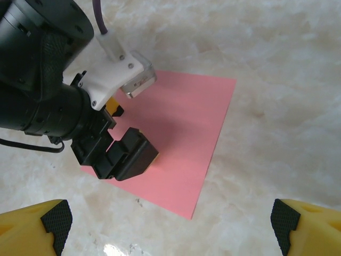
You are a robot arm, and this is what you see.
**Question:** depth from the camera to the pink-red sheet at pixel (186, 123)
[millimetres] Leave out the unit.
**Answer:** 299

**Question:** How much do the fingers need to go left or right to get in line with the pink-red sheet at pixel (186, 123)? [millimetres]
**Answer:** 23 to the right

